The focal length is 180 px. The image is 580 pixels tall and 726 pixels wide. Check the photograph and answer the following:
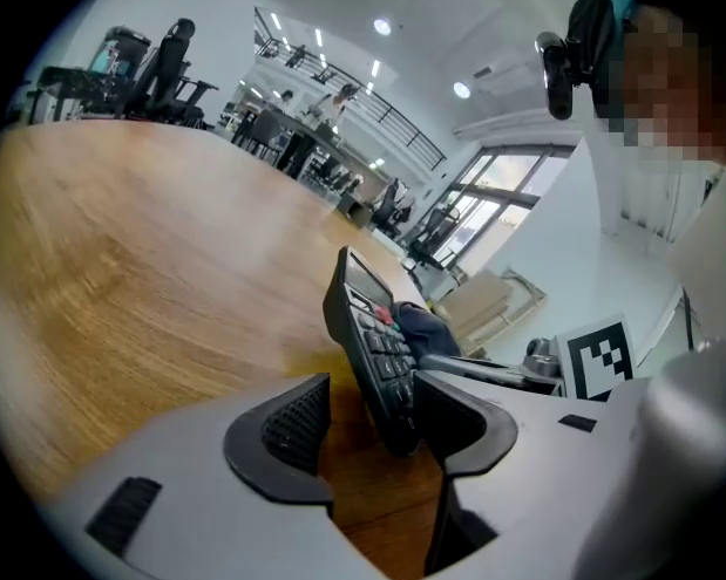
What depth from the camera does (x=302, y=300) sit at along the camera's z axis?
17.6 cm

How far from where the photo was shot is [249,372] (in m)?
0.094

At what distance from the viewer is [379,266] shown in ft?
1.491

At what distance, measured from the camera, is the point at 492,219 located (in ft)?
9.870

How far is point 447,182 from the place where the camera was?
4.704m

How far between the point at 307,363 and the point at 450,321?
244.4cm

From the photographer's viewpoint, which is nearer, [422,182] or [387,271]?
[387,271]

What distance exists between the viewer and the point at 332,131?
116.9cm

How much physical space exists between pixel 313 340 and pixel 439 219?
2.453m

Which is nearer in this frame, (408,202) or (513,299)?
(513,299)

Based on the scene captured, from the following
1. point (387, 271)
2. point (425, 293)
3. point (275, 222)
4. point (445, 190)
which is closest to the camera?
point (275, 222)

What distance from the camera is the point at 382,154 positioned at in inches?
202.29

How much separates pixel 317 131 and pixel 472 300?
255.7cm

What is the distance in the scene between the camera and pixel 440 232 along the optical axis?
2.113 metres

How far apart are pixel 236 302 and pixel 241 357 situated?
0.047 meters

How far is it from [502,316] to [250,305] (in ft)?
8.143

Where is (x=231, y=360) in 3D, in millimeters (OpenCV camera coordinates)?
(-80, 43, 91)

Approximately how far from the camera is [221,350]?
3.53 inches

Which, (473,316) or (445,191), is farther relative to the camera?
(445,191)

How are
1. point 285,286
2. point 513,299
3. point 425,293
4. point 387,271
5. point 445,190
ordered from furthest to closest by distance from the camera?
point 445,190
point 425,293
point 513,299
point 387,271
point 285,286

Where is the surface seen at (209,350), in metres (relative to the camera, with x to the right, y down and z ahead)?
(-0.091, 0.036, 0.084)

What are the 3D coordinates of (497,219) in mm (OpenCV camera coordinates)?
(2727, -1432, 2925)

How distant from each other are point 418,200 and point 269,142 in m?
4.738
